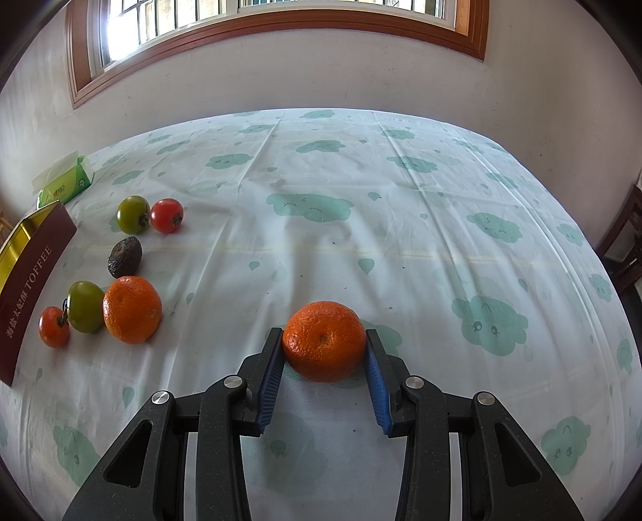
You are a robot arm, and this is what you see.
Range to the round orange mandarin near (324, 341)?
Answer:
0.100 metres
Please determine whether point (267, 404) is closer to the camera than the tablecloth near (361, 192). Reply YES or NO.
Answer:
YES
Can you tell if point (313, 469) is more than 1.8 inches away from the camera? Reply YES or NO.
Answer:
YES
